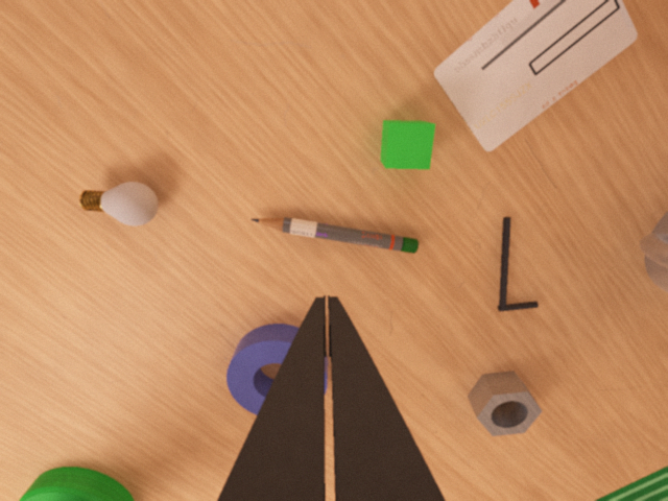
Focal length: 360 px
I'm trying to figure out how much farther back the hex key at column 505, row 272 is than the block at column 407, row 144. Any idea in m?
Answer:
0.049 metres
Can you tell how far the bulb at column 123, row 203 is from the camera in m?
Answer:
0.190 metres
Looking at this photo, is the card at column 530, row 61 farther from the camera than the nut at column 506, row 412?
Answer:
nope
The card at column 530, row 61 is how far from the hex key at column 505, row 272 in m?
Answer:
0.118 metres
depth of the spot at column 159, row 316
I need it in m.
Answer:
0.245 metres
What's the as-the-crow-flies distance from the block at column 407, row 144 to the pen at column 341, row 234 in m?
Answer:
0.063 metres
